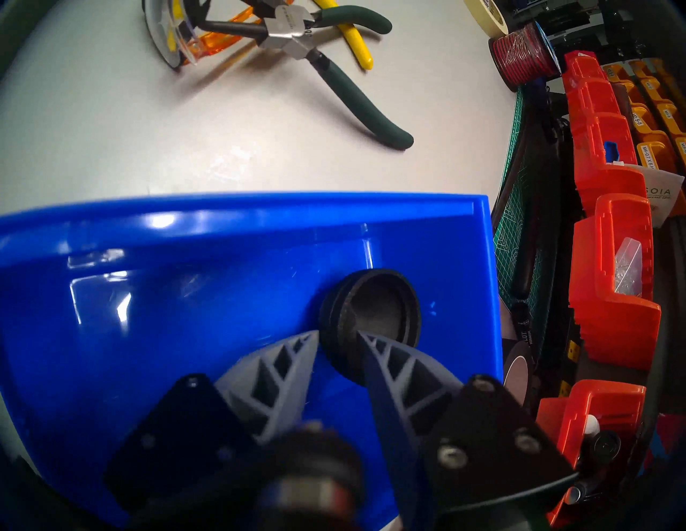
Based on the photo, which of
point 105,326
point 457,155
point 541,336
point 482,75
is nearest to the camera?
point 105,326

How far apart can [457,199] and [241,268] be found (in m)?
0.106

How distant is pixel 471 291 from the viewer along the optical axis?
0.132 meters

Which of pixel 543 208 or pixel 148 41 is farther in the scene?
pixel 543 208

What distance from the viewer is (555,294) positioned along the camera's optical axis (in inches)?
15.29

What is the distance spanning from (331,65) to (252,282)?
0.121m

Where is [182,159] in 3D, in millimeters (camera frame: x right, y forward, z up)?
(-70, 109, 46)

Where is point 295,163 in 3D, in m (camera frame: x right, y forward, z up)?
(-0.024, 0.141, 0.055)

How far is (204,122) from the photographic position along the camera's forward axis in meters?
0.114

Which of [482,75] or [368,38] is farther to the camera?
[482,75]

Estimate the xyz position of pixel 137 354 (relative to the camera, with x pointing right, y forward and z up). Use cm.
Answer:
(-8.3, 9.6, -3.8)

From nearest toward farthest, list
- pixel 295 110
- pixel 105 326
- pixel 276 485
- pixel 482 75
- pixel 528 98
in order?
pixel 276 485
pixel 105 326
pixel 295 110
pixel 482 75
pixel 528 98

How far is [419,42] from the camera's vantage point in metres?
0.221

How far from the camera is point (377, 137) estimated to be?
0.584 feet

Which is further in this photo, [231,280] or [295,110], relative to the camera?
[295,110]

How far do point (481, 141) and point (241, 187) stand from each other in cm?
27.6

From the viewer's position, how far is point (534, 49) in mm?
288

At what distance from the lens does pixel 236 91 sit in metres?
0.123

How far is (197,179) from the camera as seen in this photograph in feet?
0.369

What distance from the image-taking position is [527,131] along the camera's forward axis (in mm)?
366

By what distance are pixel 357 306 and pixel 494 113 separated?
335 mm

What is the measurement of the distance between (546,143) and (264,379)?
600 mm

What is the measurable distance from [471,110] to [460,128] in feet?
0.153
